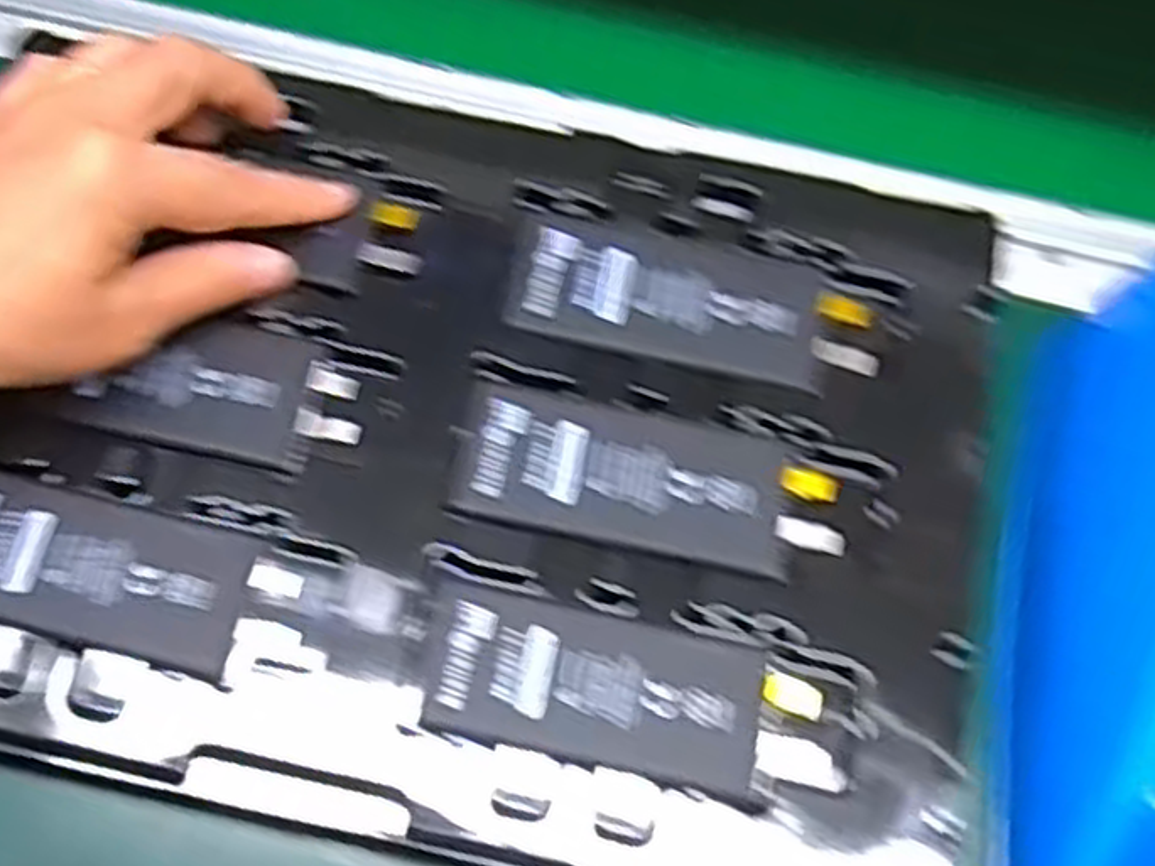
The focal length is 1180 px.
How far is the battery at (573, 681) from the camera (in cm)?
33.3
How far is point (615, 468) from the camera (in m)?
0.348
